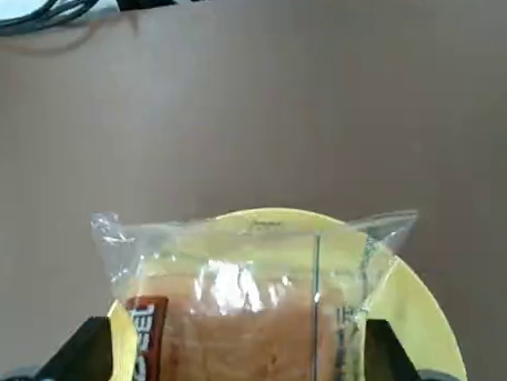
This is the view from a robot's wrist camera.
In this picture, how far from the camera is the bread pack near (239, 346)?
Around 5.8 inches

